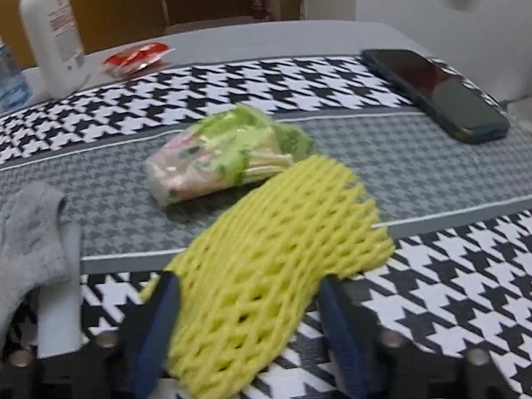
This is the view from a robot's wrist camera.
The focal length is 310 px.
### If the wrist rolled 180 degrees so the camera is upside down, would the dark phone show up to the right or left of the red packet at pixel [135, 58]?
Left

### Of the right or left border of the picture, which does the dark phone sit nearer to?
Right

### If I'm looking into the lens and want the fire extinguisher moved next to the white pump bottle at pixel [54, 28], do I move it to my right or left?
Right

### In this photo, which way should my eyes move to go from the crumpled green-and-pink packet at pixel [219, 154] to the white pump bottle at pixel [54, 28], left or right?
Left

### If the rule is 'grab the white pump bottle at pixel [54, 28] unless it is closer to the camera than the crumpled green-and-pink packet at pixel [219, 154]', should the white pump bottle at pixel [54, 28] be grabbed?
Yes

